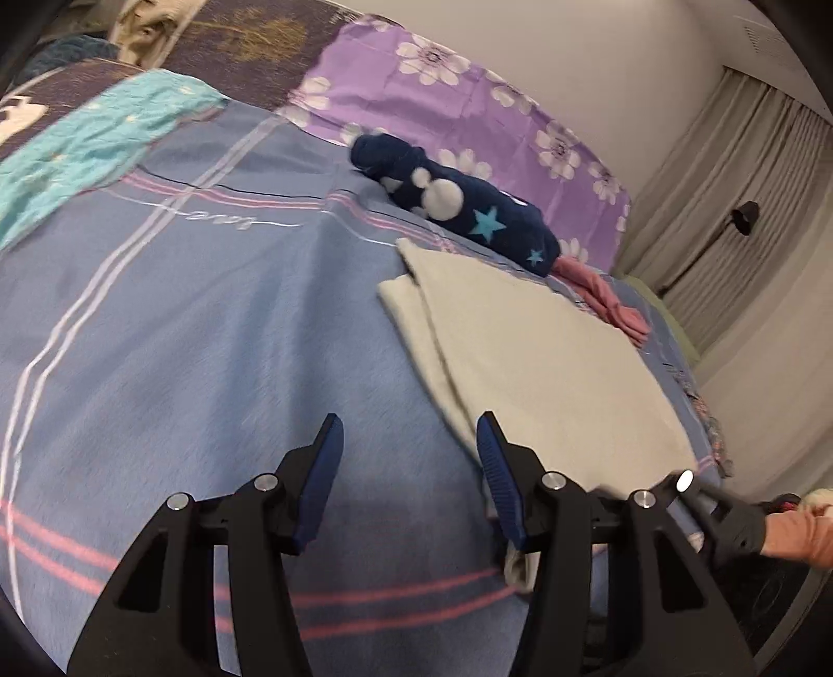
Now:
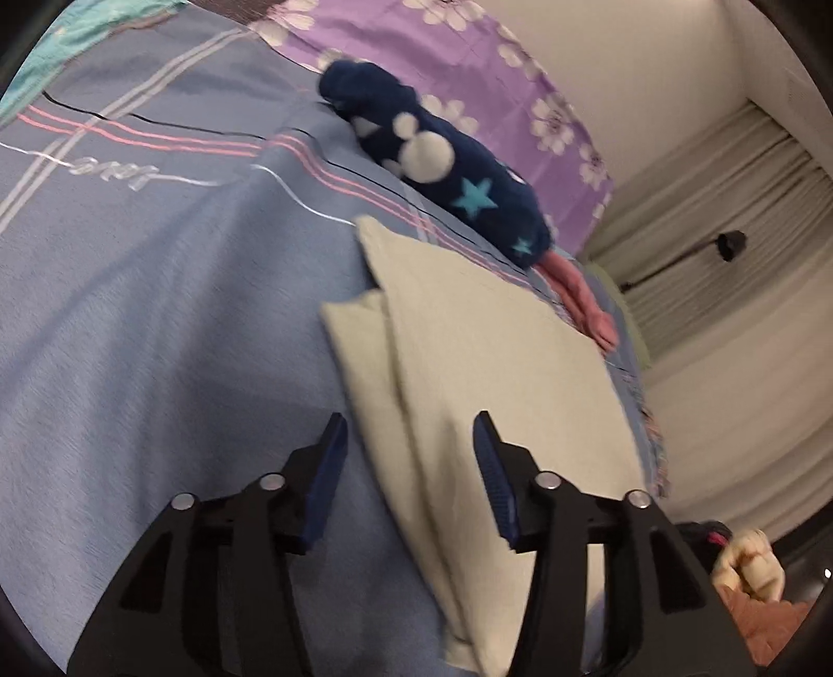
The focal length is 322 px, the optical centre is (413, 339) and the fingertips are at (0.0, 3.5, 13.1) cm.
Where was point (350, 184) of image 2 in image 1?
[388, 223]
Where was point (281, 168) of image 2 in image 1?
[339, 214]
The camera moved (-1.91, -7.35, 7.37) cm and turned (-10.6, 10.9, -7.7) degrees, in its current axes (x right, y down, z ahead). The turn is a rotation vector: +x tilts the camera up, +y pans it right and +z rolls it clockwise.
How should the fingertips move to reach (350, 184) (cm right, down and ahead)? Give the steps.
Same point in image 1: (388, 223)
Lens distortion: too large to triangulate
Estimated depth ≈ 21.4 cm
Right of the camera ≈ -4.7 cm
Down from the camera ≈ -11.4 cm
From the fingertips = (right, down, depth) - fingertips = (-4.7, -11.4, 21.4) - (0.0, 3.5, 13.1) = (-4.7, -14.9, 8.3) cm
Between the fingers? no
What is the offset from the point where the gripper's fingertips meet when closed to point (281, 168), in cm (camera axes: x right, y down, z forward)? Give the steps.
Same point in image 1: (339, 214)
Lens distortion: too large to triangulate
Estimated depth ≈ 15.5 cm
Right of the camera ≈ -7.6 cm
Down from the camera ≈ -9.8 cm
From the fingertips = (right, down, depth) - fingertips = (-7.6, -9.8, 15.5) - (0.0, 3.5, 13.1) = (-7.6, -13.3, 2.4) cm
Between the fingers? no
